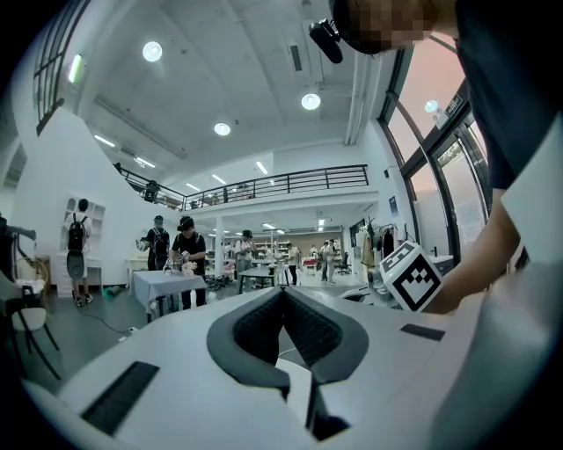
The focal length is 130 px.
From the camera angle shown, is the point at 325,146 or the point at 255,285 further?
the point at 325,146

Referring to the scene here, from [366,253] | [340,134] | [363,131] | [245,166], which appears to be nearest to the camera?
[366,253]

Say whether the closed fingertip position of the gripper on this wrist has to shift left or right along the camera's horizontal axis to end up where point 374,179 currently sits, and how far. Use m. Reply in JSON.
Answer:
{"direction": "right", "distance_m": 3.175}

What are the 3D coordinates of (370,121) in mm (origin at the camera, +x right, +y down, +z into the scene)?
(2906, -3226, 3245)

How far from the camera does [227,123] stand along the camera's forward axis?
15.794 feet

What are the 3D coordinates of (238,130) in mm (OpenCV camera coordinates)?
(-1935, -4131, 5261)

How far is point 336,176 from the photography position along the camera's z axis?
4.60 m

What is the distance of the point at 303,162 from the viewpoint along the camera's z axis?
513.2 centimetres

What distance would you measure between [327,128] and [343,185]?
2.64 m

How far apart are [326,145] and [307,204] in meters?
2.86

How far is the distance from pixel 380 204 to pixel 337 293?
10.068ft

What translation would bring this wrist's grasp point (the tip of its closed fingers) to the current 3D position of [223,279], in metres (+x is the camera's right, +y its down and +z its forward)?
(-2.027, 2.007, 4.079)

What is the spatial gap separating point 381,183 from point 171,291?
210.49 inches

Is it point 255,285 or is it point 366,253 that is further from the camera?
point 255,285

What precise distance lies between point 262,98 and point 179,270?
5937 mm

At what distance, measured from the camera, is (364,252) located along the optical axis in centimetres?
289.0

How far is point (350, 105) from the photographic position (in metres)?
3.93

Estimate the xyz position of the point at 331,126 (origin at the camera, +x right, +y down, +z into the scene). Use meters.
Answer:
(2.128, -4.046, 4.791)

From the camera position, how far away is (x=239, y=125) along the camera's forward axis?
499.6 cm

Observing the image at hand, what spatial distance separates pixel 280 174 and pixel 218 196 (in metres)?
3.13

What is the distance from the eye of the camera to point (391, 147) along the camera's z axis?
2924 mm

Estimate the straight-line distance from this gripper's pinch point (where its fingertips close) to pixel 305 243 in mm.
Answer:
8275

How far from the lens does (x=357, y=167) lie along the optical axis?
4.42m

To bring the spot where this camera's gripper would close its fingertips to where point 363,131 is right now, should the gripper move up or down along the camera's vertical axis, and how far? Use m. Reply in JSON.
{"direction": "up", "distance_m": 3.347}

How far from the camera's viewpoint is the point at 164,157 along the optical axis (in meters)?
5.94

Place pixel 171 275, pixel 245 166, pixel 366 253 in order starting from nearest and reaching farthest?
pixel 171 275
pixel 366 253
pixel 245 166
